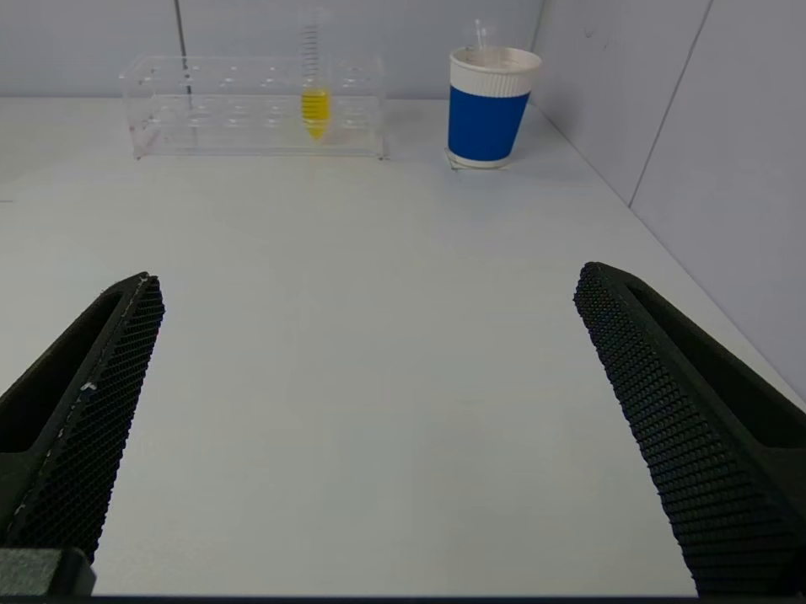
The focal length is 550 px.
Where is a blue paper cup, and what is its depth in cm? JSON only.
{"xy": [493, 72], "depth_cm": 44.1}
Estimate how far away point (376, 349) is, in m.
0.31
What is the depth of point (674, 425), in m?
0.09
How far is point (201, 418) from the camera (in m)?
0.27
